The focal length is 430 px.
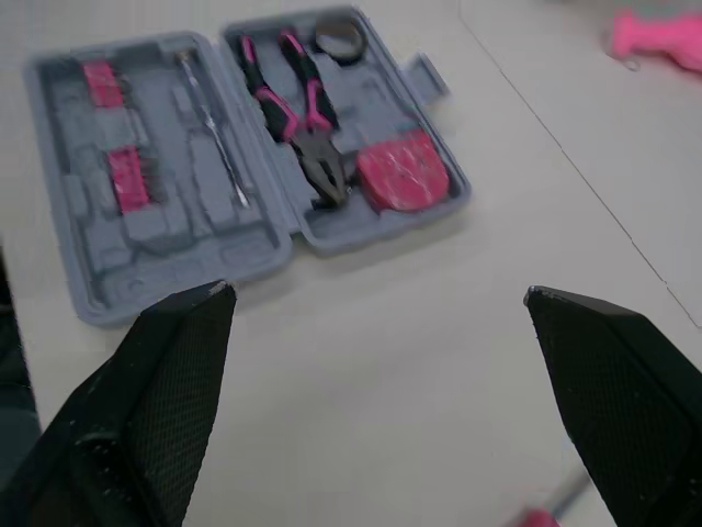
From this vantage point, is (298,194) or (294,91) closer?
(298,194)

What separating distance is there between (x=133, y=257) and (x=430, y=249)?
0.183 m

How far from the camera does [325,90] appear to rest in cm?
30.4

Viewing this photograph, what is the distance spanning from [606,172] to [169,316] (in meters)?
0.369

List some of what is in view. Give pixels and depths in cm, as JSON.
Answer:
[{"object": "case", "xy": [241, 176], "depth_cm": 26.6}]

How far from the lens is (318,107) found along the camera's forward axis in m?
0.295

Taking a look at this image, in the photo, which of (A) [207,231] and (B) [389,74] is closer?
(A) [207,231]

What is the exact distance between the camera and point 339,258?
0.900ft

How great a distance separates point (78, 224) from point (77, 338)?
2.50 inches

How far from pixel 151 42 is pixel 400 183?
0.201 metres

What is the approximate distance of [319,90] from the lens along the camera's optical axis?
0.303 m

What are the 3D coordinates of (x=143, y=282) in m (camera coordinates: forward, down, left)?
(0.243, 0.009, 0.119)

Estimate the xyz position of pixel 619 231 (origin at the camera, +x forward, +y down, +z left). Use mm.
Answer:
(321, -28, -202)

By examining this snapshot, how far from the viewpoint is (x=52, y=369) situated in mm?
225

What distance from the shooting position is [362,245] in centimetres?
28.1

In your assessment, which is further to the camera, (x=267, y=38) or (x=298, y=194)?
(x=267, y=38)

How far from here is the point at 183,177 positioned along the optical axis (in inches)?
10.53

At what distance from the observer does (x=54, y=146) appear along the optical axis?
25.4cm
